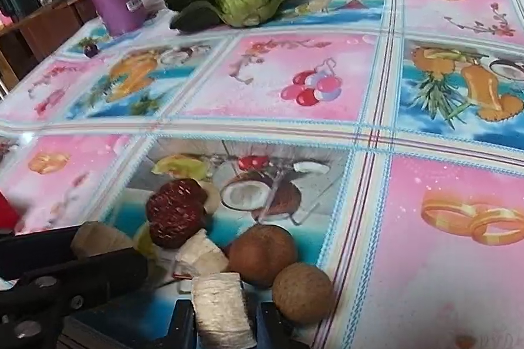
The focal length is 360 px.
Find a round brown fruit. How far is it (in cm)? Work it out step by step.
Position in the image: (303, 291)
Edges: (271, 293), (333, 293)
Size in pixels = 333 − 271 = 62 px
True size ≈ 2.2 cm
Depth = focal length × true size ÷ size in pixels = 360 × 2.2 ÷ 62 = 12.8 cm
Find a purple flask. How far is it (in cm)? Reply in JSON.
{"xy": [127, 13], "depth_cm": 42.5}
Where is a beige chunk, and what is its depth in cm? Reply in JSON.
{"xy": [217, 298], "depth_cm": 11.8}
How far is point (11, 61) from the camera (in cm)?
171.6
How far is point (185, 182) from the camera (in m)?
0.18
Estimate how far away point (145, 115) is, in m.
0.26
